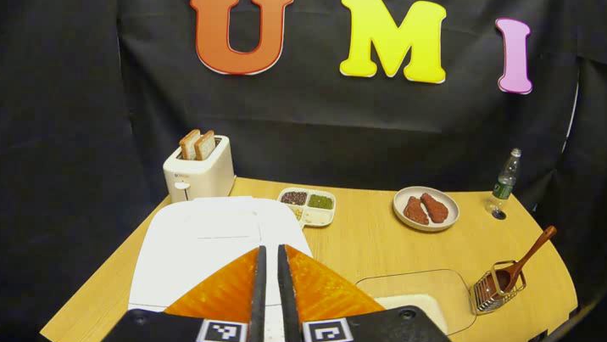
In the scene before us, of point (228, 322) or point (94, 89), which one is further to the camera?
point (94, 89)

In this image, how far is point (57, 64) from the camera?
1.447 ft

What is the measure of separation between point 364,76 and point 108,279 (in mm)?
857

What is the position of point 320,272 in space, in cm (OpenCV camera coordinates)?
(1.0, 5.8, 12.8)

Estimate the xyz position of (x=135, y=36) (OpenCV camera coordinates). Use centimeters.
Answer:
(-50.9, -44.5, 60.5)

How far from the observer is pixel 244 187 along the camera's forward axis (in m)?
0.750

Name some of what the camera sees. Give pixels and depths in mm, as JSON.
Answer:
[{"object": "white rice cooker", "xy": [219, 243], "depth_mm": 338}, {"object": "toaster", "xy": [198, 168], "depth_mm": 535}]

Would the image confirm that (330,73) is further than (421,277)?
Yes

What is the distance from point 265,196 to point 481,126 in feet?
2.410

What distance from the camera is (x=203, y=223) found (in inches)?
14.44

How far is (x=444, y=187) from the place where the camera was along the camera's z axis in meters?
0.891

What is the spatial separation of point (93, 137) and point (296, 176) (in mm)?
652

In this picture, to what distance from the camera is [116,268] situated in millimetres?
411

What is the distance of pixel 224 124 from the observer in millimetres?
771

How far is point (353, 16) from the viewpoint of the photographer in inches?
25.18

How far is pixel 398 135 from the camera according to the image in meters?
0.798

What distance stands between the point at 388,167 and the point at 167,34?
0.842 metres

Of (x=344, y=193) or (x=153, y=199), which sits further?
(x=153, y=199)
